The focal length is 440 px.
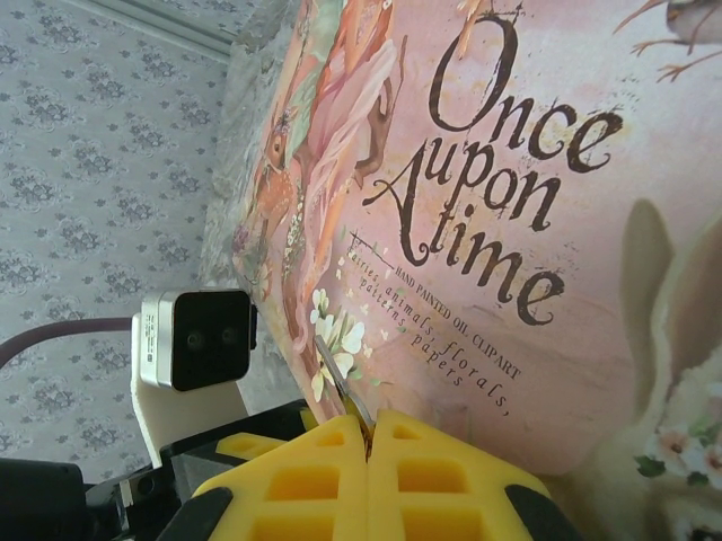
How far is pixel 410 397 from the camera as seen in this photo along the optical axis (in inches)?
3.86

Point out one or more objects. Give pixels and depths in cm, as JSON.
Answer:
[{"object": "key", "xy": [336, 378], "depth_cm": 12.1}]

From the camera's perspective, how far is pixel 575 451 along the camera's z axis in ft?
0.22

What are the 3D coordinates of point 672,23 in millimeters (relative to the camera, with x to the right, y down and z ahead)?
(45, -36, 63)

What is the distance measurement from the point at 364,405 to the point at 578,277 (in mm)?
62

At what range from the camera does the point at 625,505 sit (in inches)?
2.44

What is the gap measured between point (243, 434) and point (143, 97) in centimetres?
65.4

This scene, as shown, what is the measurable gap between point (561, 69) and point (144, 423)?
0.595 feet

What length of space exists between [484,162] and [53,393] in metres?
0.72

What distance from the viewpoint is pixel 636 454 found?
61 millimetres

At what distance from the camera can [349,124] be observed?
0.14 meters

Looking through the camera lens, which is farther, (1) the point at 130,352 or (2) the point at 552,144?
(1) the point at 130,352

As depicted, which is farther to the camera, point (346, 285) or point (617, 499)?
point (346, 285)

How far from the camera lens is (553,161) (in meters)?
0.08

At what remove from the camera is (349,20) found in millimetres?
156

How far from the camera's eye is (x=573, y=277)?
0.07 meters

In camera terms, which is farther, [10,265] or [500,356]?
[10,265]

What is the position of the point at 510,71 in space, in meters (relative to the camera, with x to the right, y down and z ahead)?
(0.029, -0.039, 0.086)
